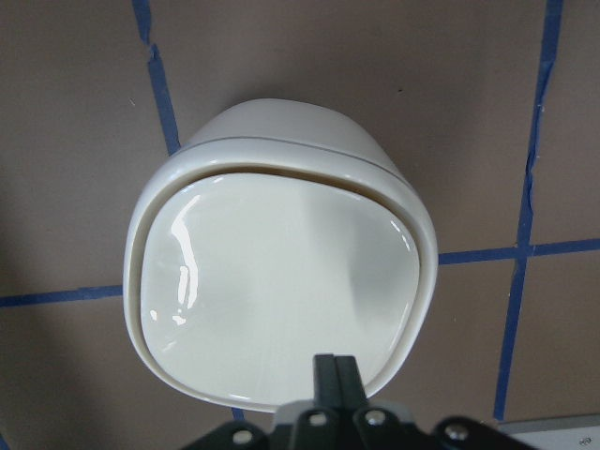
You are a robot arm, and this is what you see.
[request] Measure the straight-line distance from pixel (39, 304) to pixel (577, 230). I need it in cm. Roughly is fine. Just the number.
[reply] 42
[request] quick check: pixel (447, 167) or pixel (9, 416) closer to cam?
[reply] pixel (447, 167)
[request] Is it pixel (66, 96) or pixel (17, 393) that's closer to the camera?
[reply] pixel (66, 96)
